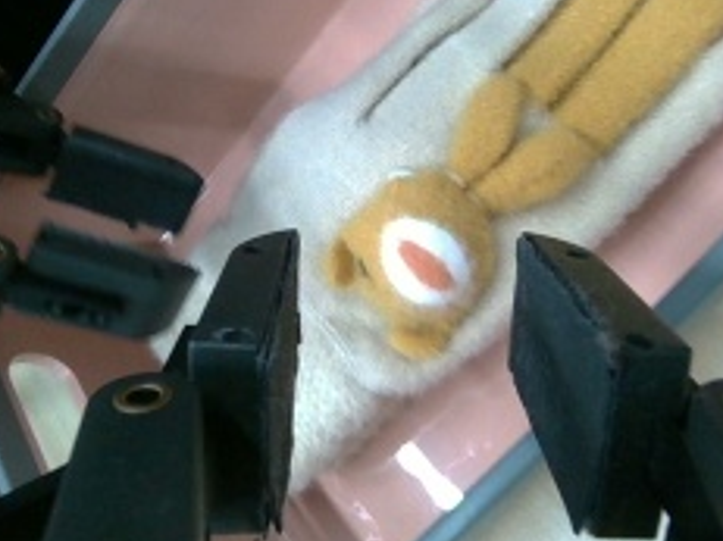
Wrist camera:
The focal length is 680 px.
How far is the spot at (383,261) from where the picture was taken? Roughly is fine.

Roughly 17cm

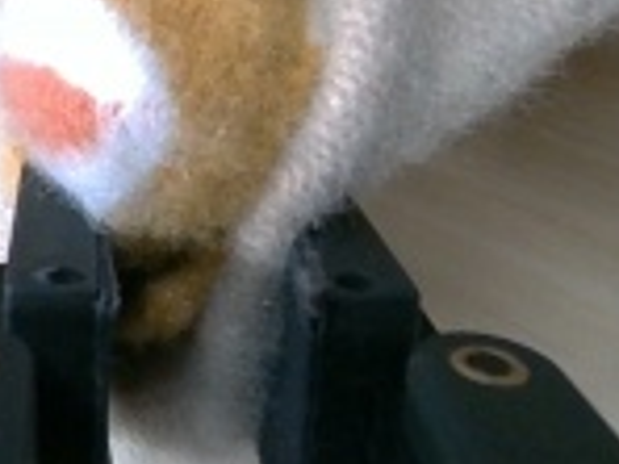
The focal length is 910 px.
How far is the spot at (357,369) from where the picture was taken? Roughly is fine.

Roughly 8cm

